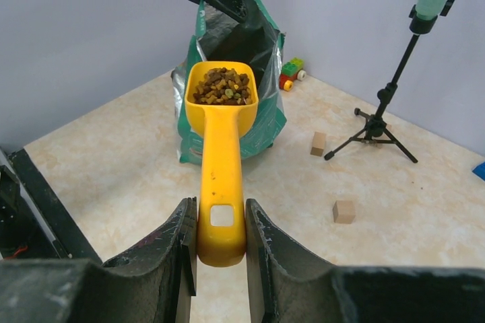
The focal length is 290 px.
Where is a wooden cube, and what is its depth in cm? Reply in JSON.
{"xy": [343, 208], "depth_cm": 51.6}
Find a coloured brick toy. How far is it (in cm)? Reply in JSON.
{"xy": [294, 73], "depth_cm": 79.5}
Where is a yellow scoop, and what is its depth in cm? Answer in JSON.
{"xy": [220, 122], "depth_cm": 18.9}
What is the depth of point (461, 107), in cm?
60.3
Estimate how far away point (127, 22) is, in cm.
77.8
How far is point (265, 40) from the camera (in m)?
0.36
